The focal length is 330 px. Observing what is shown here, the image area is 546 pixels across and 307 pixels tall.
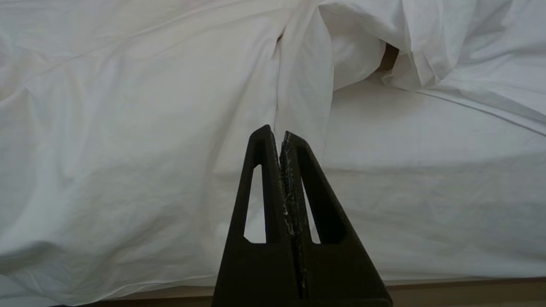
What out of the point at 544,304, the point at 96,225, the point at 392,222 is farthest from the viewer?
the point at 544,304

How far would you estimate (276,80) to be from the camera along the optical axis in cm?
29.6

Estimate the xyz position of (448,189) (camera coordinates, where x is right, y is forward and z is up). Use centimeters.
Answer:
(15.1, 29.3, -3.1)

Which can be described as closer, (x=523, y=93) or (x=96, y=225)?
(x=96, y=225)

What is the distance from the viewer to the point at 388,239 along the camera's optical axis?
1.028 feet

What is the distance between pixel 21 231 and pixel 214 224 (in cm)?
14.9

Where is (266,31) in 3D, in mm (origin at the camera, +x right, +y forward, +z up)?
(-7, 318, 117)

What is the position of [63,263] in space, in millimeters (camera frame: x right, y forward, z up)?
(-162, 247, -85)

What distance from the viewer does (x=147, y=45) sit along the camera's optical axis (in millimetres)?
282

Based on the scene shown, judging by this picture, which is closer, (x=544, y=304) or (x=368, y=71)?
(x=368, y=71)

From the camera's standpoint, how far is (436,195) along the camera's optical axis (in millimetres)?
294

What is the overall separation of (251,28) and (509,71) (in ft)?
0.939

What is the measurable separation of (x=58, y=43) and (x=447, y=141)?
1.473ft

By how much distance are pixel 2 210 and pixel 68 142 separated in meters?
0.071

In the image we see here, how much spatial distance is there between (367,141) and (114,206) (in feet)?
0.710

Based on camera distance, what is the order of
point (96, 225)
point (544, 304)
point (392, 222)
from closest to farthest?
point (96, 225), point (392, 222), point (544, 304)

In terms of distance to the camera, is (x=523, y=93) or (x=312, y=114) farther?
(x=523, y=93)

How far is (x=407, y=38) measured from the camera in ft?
0.895

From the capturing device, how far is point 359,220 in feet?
0.992

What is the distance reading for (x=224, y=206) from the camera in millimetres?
310

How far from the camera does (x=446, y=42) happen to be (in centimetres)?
30.0

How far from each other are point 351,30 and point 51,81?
0.240 m

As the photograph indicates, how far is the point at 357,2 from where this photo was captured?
0.260 m
